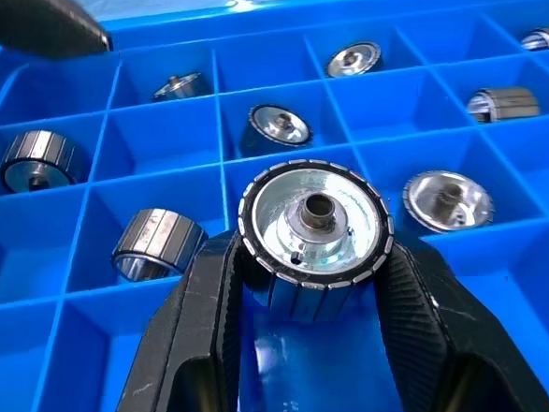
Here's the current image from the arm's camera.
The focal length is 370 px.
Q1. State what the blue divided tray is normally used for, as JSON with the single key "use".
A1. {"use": "keeping small parts sorted in separate compartments"}

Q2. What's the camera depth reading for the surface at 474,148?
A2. 15.9 cm

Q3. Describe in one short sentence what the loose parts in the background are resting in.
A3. They are resting in the compartments of a blue divided tray.

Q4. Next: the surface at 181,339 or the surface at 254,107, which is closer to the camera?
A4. the surface at 181,339

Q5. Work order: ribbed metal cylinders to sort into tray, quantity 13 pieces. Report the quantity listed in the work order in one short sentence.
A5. The work order lists 13 pieces.

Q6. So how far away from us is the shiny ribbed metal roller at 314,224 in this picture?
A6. 8.3 cm

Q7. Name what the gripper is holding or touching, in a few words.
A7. A round, ribbed silver metal part

